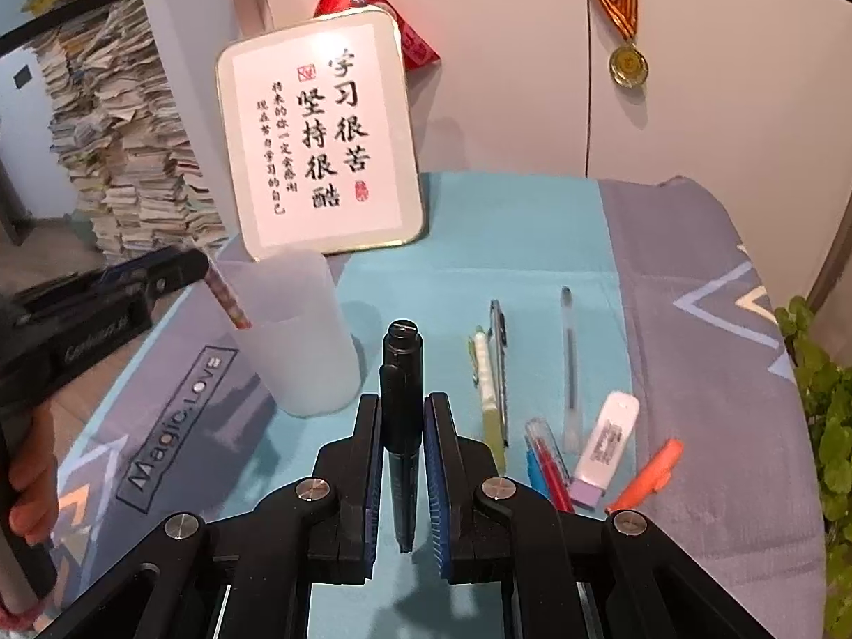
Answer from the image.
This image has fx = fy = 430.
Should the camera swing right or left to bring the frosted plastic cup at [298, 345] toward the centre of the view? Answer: Left.
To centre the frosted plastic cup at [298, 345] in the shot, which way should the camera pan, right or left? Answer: Left.
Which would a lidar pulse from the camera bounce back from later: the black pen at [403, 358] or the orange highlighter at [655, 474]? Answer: The orange highlighter.
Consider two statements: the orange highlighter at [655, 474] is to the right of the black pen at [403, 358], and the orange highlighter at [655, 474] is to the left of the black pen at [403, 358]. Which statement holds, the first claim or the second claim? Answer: The first claim.
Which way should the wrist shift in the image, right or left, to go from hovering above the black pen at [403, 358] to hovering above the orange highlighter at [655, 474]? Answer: Right.
